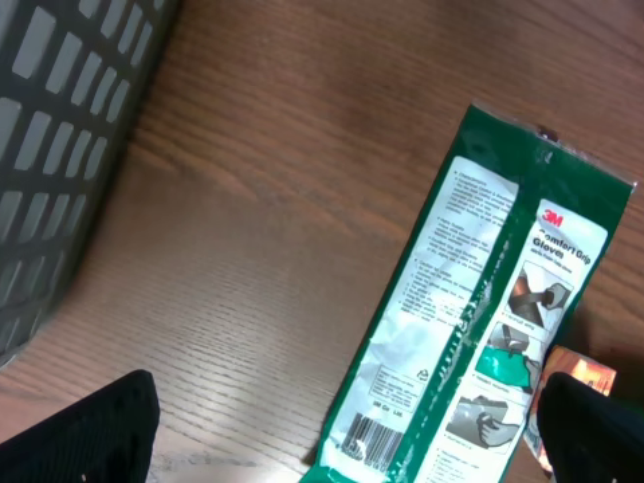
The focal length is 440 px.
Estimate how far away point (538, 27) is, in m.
0.319
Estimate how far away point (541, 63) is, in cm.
32.0
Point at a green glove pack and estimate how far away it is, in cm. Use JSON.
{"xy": [525, 207], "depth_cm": 31.2}
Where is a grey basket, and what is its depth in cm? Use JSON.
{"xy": [34, 66], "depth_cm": 16.8}
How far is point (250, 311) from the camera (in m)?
0.313
